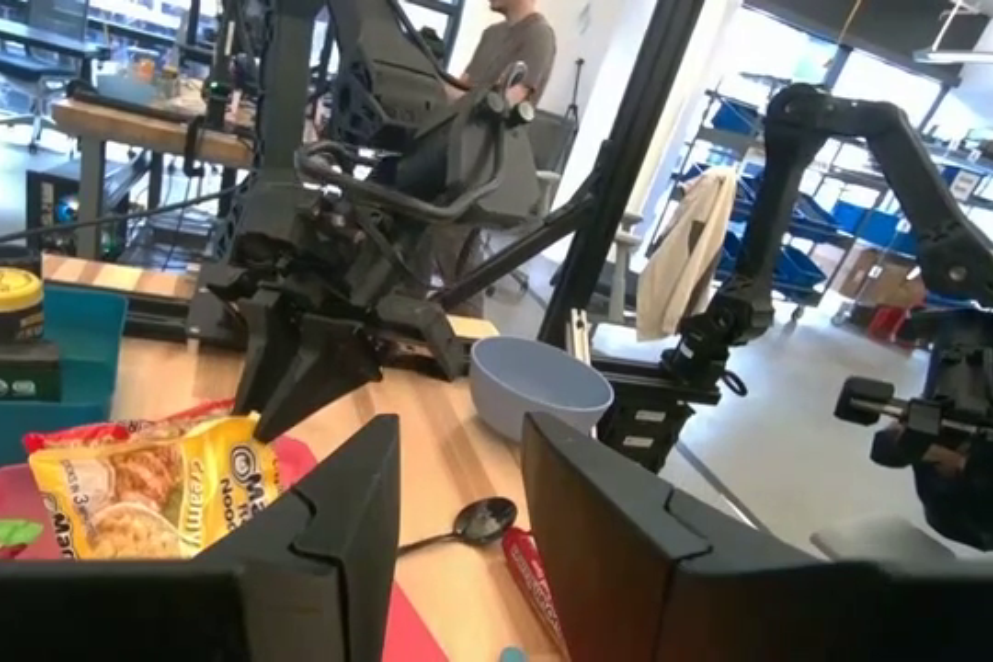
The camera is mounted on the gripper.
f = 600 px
Which direction, left or right, must x grow across the image so that the yellow-lidded jar at pixel <0, 291> gets a larger x than the metal spoon at pixel <488, 515>?
A: right
B: left
B

A vertical partition drawn in the image halfway between the metal spoon at pixel <488, 515> and the yellow-lidded jar at pixel <0, 291> splits the picture in two. Which part holds the yellow-lidded jar at pixel <0, 291>: left or right?
A: left
B: right
A

Would the lens need a longer focus distance for the metal spoon at pixel <488, 515> than for the packet at pixel <148, 499>?
A: no
B: yes
B

If the image were rotated by four quarter turns, would the packet at pixel <148, 499> sit on the left or right?
A: left
B: right
A

Suppose the packet at pixel <148, 499> gets flicked horizontally so it leaves the picture as soon as possible. Does it go right or left?
A: right
B: left
B

